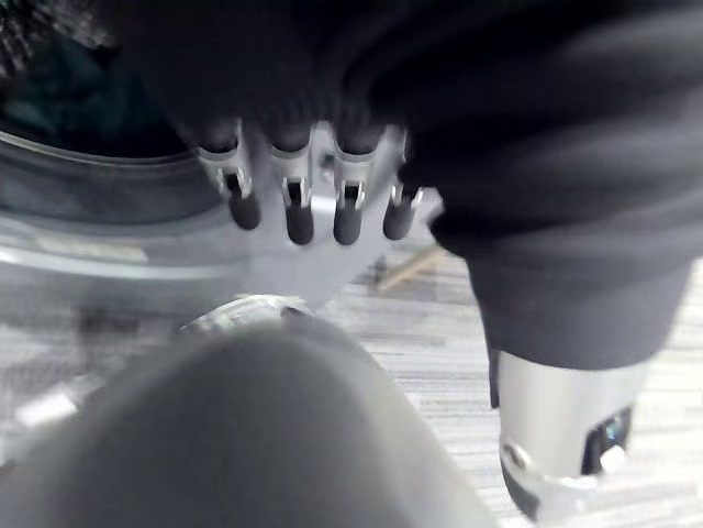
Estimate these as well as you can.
<question>Range to the point at (508, 477)? I need it in m. Digits only.</question>
<answer>0.150</answer>
<question>distance from camera to the point at (640, 133)? I need it in m. Digits only.</question>
<answer>0.053</answer>
<question>Tell me if the point at (158, 398) is beyond 0.06 m from the camera.</question>
<answer>yes</answer>
